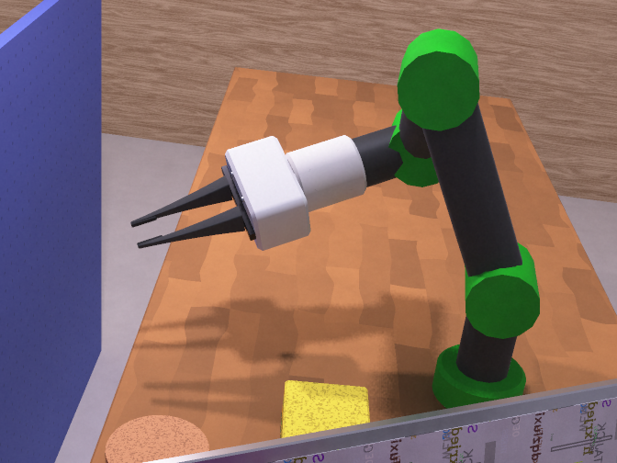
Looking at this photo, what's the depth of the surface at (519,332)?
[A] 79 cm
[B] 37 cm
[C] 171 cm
[A] 79 cm
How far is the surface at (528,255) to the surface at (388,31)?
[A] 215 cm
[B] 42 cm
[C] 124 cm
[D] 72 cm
[A] 215 cm
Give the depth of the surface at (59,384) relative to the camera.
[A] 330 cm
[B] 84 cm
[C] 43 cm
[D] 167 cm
[D] 167 cm
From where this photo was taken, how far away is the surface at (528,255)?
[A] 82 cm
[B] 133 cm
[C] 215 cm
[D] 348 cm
[A] 82 cm
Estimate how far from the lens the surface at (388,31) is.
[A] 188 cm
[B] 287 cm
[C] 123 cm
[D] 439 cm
[B] 287 cm
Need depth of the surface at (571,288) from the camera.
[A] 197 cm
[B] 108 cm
[B] 108 cm
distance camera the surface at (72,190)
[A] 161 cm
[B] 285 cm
[A] 161 cm
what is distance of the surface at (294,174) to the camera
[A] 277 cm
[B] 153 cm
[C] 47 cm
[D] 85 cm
[D] 85 cm
